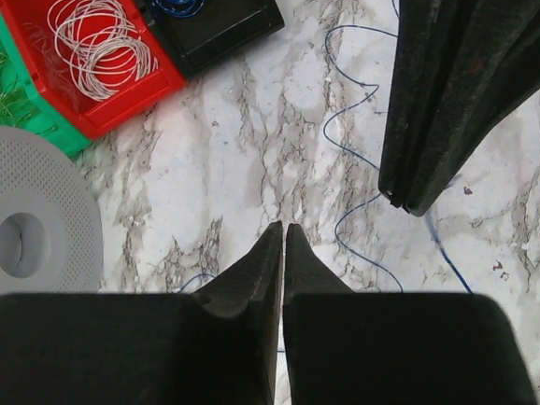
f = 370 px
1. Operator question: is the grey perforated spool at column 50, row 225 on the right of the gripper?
no
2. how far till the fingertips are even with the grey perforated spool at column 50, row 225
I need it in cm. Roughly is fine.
around 11 cm
